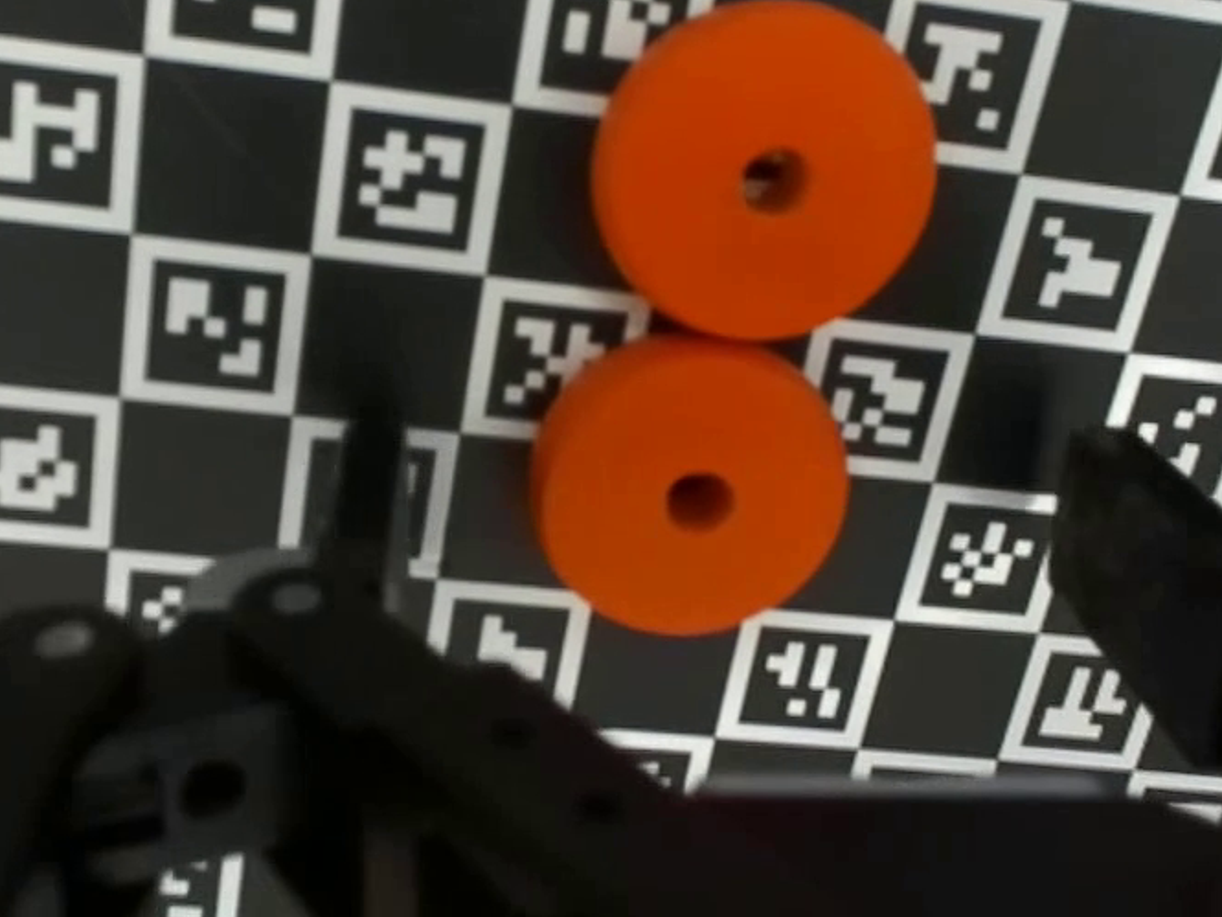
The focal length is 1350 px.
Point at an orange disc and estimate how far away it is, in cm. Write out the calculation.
Location: (763, 138)
Edges: (592, 169), (936, 169)
Span in pixels = 936 - 592 = 344 px
Actual span: about 3.7 cm
Distance = focal length * actual span / span in pixels = 1350 * 3.7 / 344 = 14.5 cm
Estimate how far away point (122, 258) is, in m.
0.151
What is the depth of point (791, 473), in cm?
15.4
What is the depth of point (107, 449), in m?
0.158
